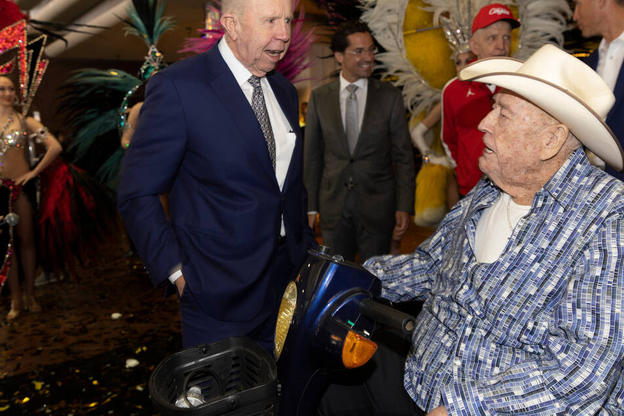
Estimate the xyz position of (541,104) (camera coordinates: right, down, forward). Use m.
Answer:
(0.58, -0.26, 1.39)

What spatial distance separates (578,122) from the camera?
4.51ft

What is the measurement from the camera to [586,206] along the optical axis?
135cm

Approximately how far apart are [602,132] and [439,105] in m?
2.25

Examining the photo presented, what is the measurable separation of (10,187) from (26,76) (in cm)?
88

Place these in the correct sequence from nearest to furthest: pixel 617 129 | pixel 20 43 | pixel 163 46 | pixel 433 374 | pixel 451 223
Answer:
1. pixel 433 374
2. pixel 451 223
3. pixel 617 129
4. pixel 20 43
5. pixel 163 46

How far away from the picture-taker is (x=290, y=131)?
1985mm

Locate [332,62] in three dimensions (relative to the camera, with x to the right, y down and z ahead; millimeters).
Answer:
(358, -2496, 9663)

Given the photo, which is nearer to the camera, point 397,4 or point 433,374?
point 433,374

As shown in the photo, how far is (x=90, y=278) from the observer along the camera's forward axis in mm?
5667

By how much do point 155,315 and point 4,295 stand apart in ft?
5.56

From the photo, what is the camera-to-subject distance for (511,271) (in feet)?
4.58

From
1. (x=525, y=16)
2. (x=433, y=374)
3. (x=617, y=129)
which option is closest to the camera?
(x=433, y=374)

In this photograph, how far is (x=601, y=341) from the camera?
1.20 metres

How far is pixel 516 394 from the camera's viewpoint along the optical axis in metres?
1.22

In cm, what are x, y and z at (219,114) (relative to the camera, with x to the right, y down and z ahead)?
(-29, -29, 178)

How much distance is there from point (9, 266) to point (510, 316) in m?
4.20

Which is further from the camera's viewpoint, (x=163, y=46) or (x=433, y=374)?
(x=163, y=46)

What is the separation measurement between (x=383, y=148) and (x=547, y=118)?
2112mm

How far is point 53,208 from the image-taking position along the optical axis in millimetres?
5021

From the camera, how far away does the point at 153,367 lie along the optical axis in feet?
11.5

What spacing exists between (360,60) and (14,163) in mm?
2987

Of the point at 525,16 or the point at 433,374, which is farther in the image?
the point at 525,16
